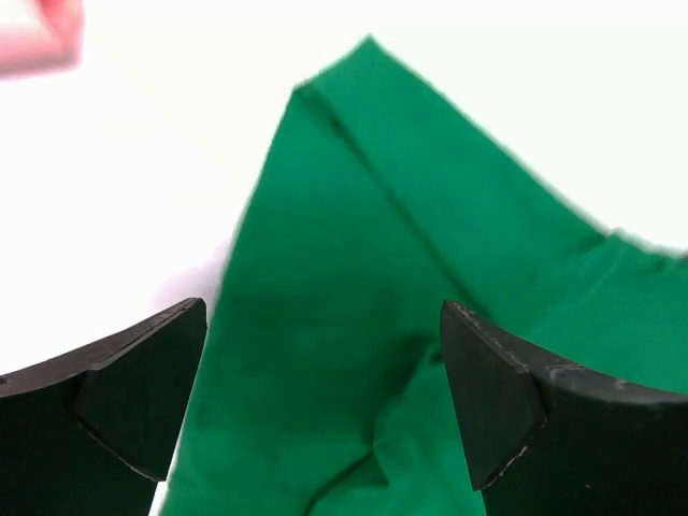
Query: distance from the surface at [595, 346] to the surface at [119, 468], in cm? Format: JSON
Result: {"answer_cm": 21.1}
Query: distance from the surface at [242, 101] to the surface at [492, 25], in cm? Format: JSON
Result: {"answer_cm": 11.4}
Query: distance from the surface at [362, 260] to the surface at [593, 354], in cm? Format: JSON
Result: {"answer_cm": 12.5}
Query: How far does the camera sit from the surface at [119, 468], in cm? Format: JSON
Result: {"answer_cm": 9.3}
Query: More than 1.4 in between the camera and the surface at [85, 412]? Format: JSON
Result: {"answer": true}
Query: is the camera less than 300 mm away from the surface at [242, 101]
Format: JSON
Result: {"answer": true}
